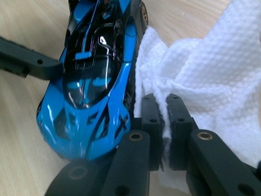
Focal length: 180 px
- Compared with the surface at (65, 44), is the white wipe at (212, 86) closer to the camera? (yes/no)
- yes
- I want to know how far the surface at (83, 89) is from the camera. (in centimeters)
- about 11.1 cm
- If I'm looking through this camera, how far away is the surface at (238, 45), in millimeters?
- about 83 mm
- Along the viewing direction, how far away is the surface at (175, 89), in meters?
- about 0.093 m
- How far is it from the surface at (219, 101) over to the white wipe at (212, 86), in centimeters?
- about 0.9 cm
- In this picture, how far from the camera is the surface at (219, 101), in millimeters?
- about 88 mm
